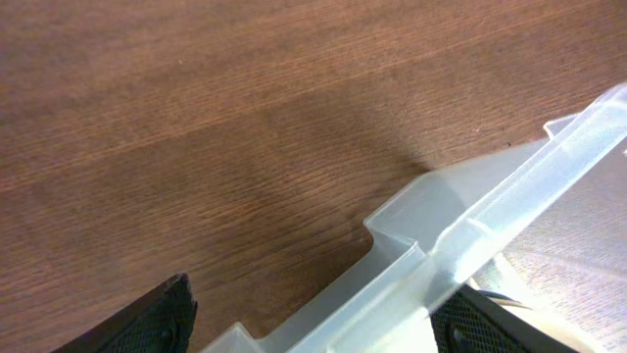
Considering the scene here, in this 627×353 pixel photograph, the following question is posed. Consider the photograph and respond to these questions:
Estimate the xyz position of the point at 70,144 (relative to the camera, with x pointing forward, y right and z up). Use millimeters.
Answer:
(193, -150, 20)

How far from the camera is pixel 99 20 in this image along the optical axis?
0.654 ft

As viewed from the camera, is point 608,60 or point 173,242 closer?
point 173,242

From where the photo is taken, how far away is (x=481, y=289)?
228mm

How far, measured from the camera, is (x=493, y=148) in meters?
0.236

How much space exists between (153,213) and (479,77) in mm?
248

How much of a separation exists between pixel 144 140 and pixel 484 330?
8.00 inches

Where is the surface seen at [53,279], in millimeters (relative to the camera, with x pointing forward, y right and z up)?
(188, -156, -61)

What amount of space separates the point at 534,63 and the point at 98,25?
31.1cm

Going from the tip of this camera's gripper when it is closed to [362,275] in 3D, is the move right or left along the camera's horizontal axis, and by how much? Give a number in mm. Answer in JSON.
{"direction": "right", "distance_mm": 33}

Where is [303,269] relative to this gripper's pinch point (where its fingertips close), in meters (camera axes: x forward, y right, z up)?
(0.115, -0.007, -0.027)

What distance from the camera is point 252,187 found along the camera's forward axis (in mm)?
208

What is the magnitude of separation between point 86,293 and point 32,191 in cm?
6.9

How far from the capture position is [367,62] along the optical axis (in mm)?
224

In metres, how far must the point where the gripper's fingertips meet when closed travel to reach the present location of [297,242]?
0.116

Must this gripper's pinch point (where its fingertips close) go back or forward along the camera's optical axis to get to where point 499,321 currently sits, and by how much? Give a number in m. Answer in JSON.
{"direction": "back", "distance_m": 0.031}

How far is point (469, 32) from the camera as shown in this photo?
23.8 cm

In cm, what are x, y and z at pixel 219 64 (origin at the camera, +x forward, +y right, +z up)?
(20.9, -6.2, 7.5)

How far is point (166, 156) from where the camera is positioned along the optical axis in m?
0.201

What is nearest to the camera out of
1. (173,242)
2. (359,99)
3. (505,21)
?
(173,242)

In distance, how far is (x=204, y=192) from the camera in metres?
0.203

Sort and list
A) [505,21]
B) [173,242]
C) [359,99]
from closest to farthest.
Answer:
[173,242] → [359,99] → [505,21]

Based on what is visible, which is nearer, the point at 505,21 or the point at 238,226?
the point at 238,226

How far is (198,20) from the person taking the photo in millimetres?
208

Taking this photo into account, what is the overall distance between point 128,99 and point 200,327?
0.150 m

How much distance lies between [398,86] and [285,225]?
4.94 inches
